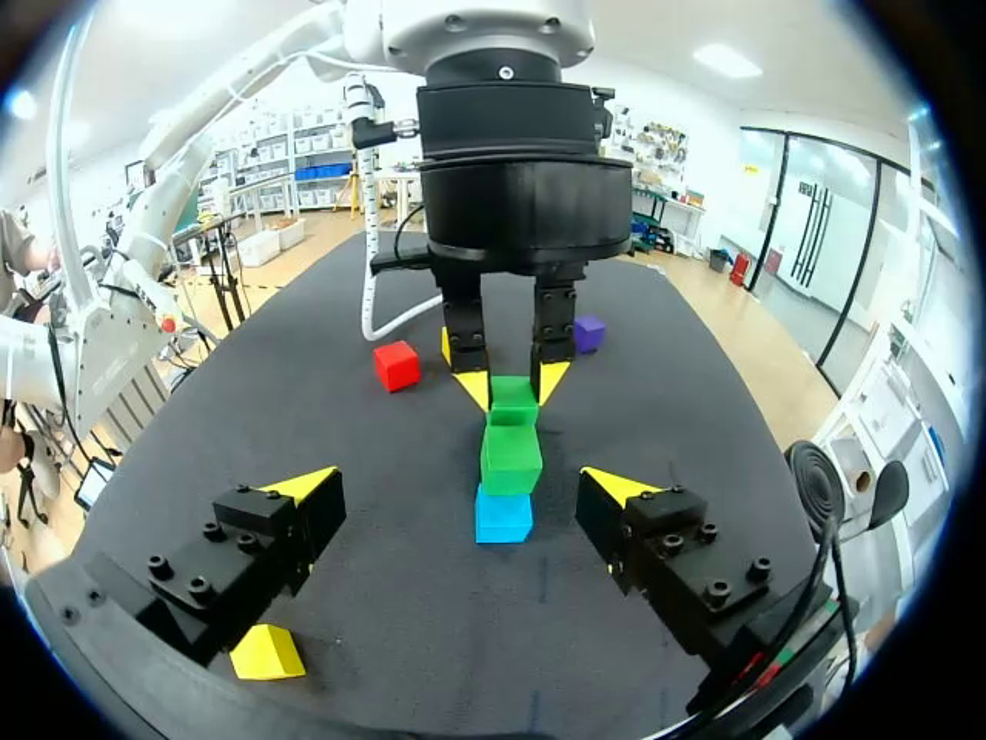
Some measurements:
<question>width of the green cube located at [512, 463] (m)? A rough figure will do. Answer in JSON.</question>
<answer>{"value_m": 0.03}</answer>
